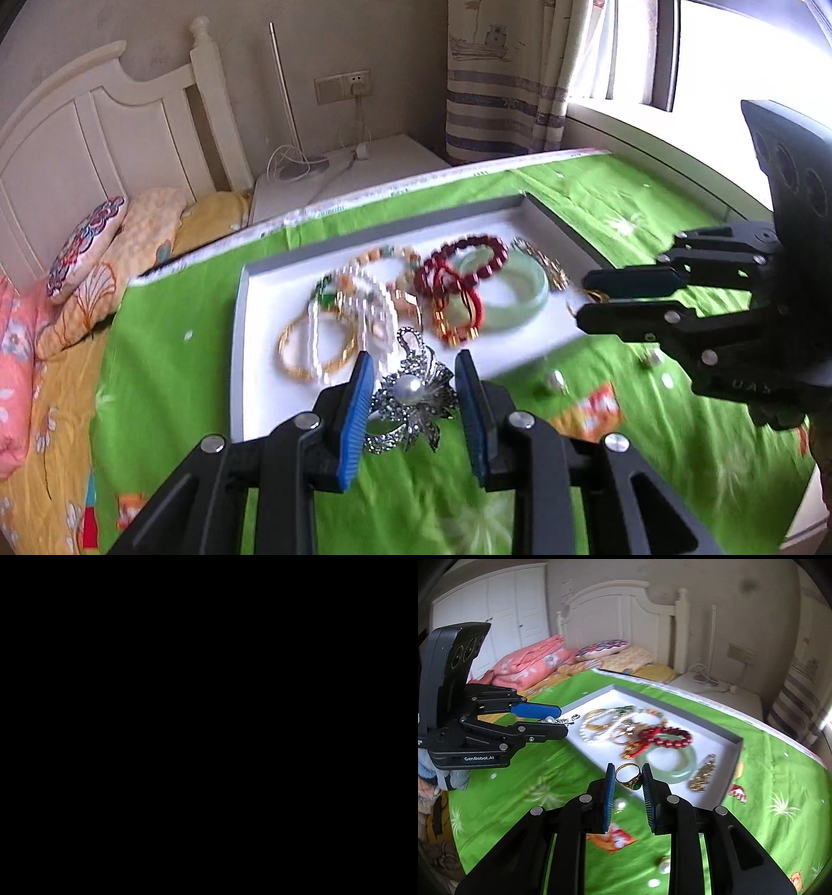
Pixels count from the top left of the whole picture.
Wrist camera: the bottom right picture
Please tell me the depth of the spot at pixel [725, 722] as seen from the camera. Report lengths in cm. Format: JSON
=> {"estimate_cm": 28}
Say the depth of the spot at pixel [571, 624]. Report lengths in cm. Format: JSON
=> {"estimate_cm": 138}
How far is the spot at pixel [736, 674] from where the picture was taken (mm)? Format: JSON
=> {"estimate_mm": 744}
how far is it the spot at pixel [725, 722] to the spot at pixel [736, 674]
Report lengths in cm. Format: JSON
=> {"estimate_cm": 72}
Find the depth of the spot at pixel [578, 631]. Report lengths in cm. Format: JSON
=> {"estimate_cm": 137}
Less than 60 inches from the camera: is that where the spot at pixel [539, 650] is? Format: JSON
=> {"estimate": true}
